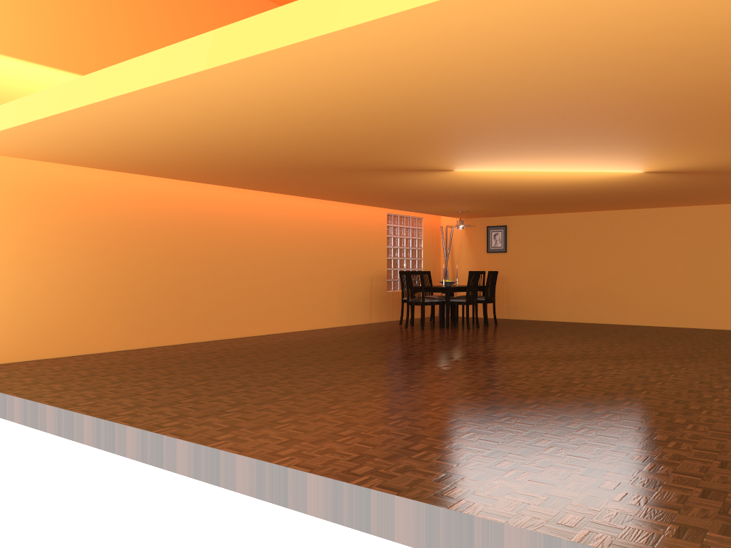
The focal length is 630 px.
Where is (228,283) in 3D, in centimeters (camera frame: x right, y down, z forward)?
(-161, 11, 743)

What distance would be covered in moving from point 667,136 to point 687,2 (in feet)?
7.71

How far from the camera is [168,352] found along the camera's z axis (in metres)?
6.17

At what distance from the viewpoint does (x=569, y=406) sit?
12.3 feet

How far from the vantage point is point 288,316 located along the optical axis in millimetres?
8232

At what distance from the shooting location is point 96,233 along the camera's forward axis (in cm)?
612

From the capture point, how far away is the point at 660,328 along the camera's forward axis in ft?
28.9

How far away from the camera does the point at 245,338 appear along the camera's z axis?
7476mm

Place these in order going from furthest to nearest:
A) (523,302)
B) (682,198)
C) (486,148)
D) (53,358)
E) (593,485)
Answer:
(523,302), (682,198), (53,358), (486,148), (593,485)

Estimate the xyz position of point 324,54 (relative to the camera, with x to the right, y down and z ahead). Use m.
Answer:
(-0.17, -0.93, 2.67)

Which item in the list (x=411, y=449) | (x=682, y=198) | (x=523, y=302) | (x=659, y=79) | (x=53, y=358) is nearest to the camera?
(x=411, y=449)

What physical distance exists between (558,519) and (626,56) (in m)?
1.91

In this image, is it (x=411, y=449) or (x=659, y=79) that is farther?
(x=659, y=79)

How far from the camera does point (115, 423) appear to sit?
10.9ft

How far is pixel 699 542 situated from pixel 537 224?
8.72 metres

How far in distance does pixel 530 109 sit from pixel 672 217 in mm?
6452

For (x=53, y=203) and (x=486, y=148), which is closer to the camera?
(x=486, y=148)

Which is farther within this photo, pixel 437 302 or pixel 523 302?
pixel 523 302

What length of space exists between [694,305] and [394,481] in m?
7.88

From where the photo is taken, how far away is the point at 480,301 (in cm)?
926

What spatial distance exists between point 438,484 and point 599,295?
8.01 m

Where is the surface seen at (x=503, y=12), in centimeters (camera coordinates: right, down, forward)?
(49, -93, 224)

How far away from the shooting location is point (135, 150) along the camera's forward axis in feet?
15.8
